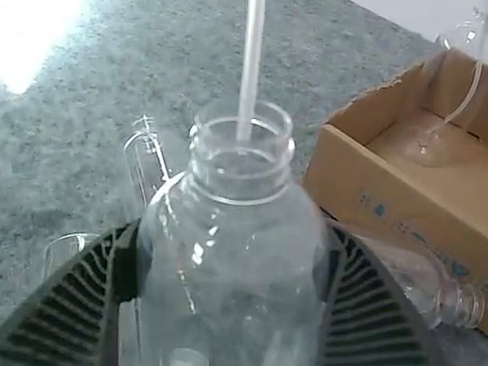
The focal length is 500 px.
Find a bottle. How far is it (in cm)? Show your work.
Location: (231, 244)
Edge pixels: (138, 252), (328, 252)
Apparent size = 328 - 138 = 190 px
Real size: about 4.3 cm
Depth = focal length * real size / apparent size = 500 * 4.3 / 190 = 11.3 cm
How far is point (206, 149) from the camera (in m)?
0.104
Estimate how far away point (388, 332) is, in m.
0.088
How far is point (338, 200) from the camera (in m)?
0.284
